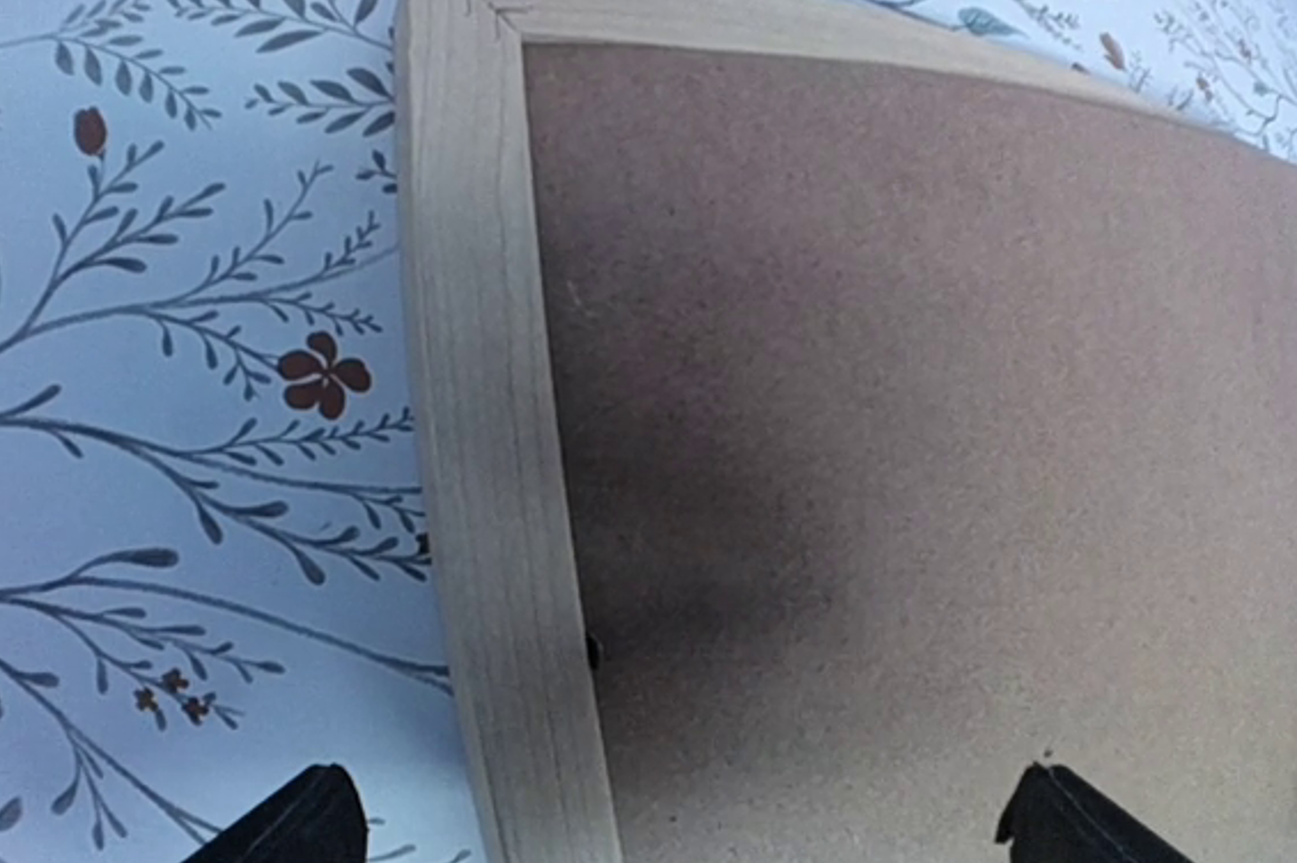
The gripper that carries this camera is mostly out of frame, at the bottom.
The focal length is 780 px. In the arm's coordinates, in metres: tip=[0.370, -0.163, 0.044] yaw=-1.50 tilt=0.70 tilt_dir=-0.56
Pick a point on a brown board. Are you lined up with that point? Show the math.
Brown board: at (962, 389)
Spot straight below the gripper: (614, 765)
Error right in the picture ≈ 0.075 m
Error up in the picture ≈ 0.065 m
Picture right, in the arm's axes = (cos(yaw), sin(yaw)) = (cos(-1.50), sin(-1.50)) = (0.071, -0.997)
Picture up, in the arm's axes = (-sin(yaw), cos(yaw)) = (0.997, 0.071)
Move = error right × picture right + error up × picture up = 0.075 × (0.071, -0.997) + 0.065 × (0.997, 0.071) = (0.070, -0.070) m
Goal = tip + move = (0.370, -0.163) + (0.070, -0.070) = (0.440, -0.233) m
Length of the move = √(0.070² + (-0.070)²) = 0.099 m
Lined up (within 0.02 m)? 0.099 ≥ 0.02, so no
